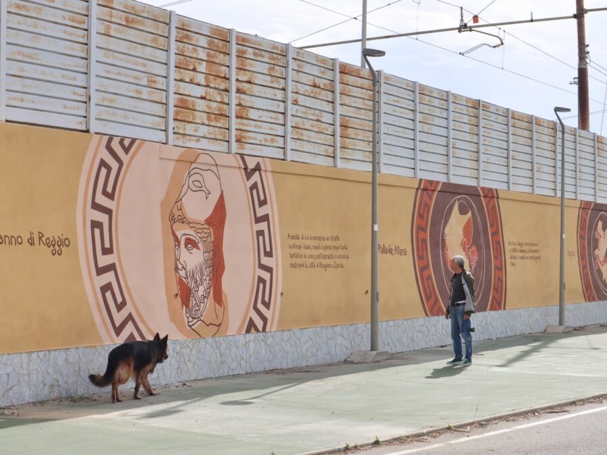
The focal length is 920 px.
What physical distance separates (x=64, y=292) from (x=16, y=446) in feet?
13.3

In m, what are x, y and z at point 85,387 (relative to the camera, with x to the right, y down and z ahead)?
(-3.05, 2.24, 13.04)

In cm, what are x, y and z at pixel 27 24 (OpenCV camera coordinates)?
(-380, -280, 1283)

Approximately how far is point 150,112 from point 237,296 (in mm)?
3503

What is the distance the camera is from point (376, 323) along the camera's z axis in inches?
711

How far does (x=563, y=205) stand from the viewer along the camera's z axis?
85.7ft

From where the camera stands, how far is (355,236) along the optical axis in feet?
62.2

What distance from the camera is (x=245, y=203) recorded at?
1627cm

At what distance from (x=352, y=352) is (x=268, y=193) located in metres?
3.82

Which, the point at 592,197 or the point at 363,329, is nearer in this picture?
the point at 363,329

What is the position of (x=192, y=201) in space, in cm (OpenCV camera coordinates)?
(-183, -43, 1530)

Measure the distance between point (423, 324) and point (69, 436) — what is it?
12.4 m

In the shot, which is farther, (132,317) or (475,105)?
(475,105)

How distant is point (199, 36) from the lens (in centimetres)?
1559

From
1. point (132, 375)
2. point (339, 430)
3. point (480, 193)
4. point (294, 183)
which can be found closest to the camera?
point (339, 430)

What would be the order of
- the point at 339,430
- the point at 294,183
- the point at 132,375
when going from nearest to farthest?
the point at 339,430 < the point at 132,375 < the point at 294,183

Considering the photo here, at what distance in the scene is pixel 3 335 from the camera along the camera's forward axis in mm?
12114

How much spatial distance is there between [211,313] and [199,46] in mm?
4486

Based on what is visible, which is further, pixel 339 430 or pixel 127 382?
pixel 127 382

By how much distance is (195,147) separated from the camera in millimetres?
15462

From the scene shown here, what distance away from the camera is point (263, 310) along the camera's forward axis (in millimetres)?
16421

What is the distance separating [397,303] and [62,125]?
9.46 meters

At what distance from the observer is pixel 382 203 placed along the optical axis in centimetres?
2007
